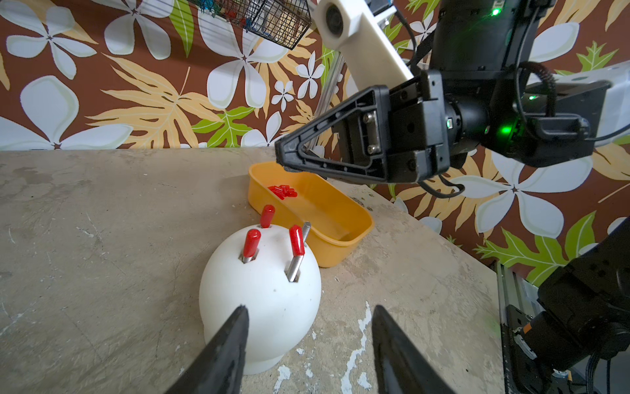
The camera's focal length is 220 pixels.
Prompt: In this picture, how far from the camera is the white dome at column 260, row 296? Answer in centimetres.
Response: 17.2 cm

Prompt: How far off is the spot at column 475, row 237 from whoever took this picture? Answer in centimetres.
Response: 65.4 cm

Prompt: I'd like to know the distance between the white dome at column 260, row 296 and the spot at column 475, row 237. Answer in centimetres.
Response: 71.4 cm

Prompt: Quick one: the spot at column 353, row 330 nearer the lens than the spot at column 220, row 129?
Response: yep

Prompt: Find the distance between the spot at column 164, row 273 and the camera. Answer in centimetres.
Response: 26.5 cm

